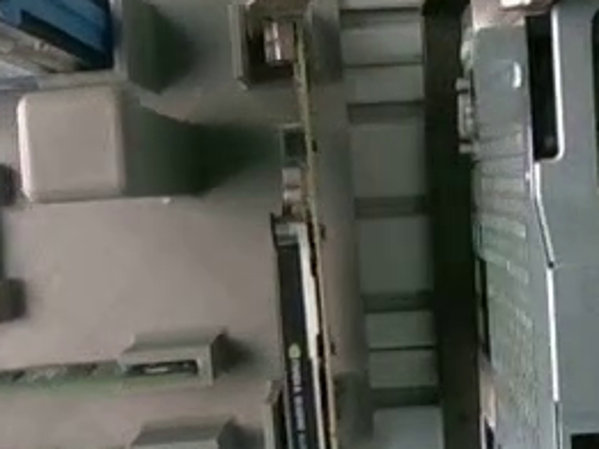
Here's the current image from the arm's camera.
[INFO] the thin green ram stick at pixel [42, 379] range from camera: 14.7 inches
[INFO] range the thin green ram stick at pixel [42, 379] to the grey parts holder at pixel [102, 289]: 1.6 inches
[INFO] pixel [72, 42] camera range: 12.3 inches
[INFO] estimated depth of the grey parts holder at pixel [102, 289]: 14.9 inches
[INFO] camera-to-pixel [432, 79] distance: 14.2 inches
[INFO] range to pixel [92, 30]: 13.0 inches
